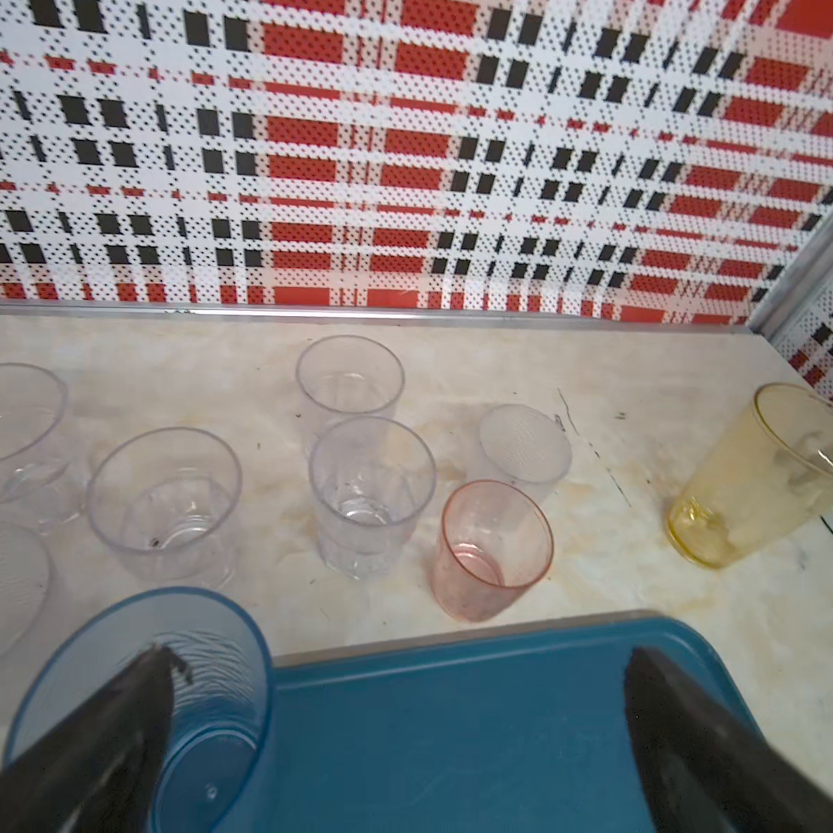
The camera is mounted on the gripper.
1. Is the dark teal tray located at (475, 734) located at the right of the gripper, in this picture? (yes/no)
yes
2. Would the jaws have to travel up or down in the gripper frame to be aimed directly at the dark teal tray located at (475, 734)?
down
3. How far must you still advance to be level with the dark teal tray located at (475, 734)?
115 millimeters
